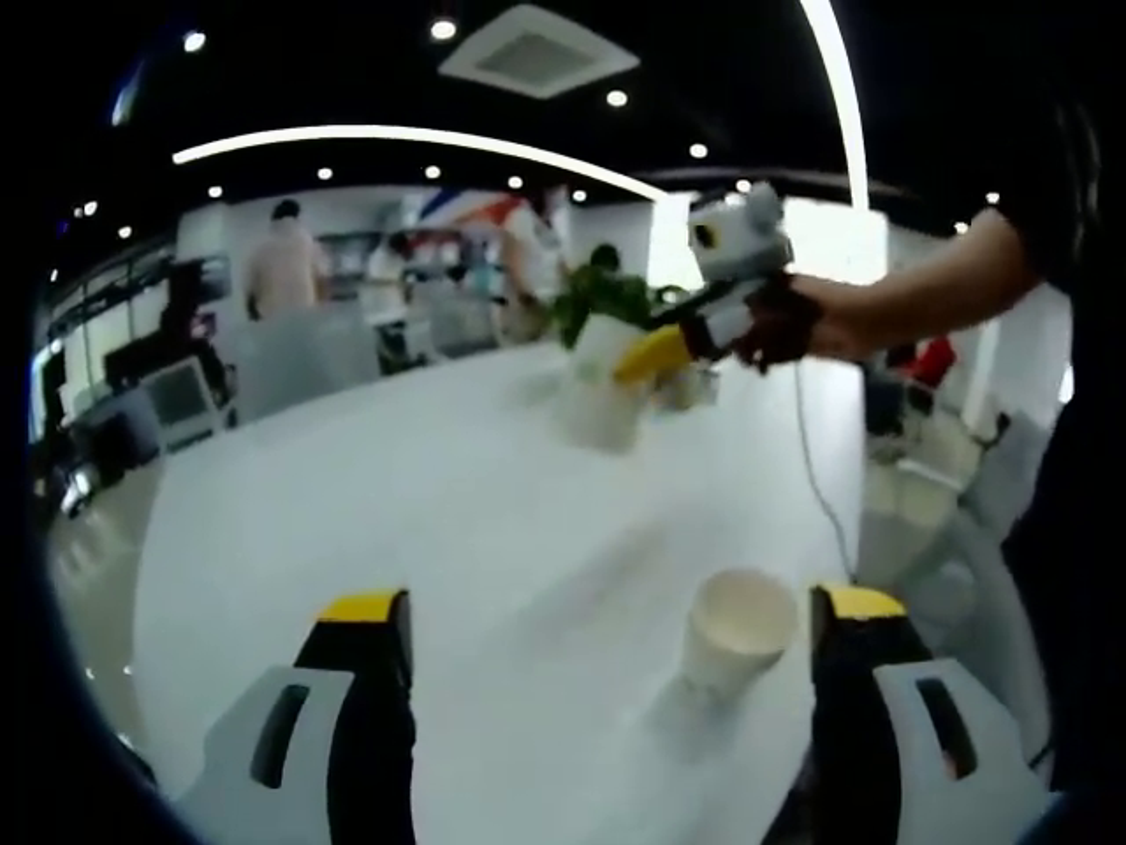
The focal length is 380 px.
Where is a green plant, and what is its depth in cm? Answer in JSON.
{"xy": [595, 289], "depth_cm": 75.2}
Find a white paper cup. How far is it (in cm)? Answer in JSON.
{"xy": [745, 615], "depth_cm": 20.1}
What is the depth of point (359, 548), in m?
0.366
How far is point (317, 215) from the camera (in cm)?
312.2
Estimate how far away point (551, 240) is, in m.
1.477
